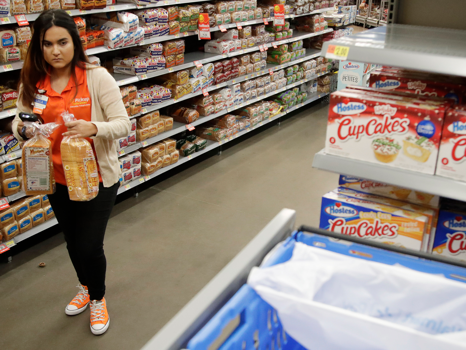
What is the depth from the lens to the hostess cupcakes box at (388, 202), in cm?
154.2
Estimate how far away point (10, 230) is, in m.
3.164
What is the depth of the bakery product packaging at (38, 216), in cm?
337.5
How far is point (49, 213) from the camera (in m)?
3.445
